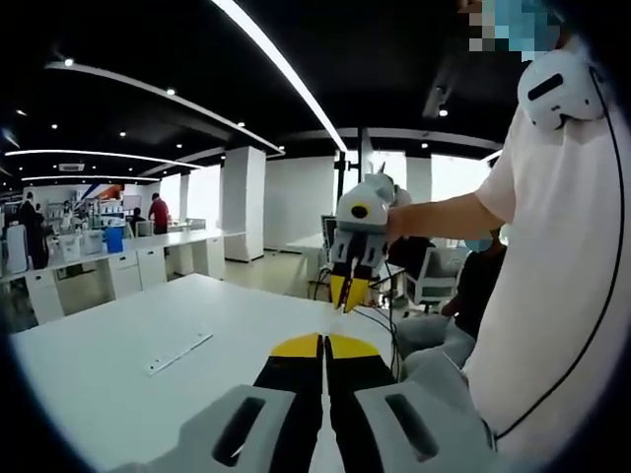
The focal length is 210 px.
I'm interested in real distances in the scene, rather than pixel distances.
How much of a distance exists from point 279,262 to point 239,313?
3741mm

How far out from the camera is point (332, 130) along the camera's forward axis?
320.6 cm

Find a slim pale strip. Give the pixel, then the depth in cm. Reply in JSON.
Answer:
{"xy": [177, 352], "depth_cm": 45.3}

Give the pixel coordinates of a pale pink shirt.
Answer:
[552,296]

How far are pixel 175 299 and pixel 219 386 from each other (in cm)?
62.3

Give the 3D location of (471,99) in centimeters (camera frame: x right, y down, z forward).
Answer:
(235.5, -215.1, 206.8)

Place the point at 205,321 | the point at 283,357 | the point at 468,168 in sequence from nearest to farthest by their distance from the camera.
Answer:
the point at 283,357, the point at 205,321, the point at 468,168

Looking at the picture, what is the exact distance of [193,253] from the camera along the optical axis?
9.780 ft

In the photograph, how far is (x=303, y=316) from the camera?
2.619ft

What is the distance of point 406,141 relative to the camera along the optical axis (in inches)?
167.18

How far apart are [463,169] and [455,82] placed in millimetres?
2931

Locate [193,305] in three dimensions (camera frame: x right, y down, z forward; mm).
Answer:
(-563, 306, 765)

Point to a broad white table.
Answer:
[108,394]

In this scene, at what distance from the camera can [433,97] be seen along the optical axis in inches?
89.16

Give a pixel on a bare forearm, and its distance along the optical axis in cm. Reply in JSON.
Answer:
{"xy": [444, 219], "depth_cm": 34.4}

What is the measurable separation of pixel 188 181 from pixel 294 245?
5.098m

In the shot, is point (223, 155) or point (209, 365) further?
point (223, 155)

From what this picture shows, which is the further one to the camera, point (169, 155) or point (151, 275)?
point (169, 155)

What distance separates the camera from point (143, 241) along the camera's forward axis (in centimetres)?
225.4

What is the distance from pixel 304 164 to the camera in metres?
5.206

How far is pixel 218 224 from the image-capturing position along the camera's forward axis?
519.1 cm
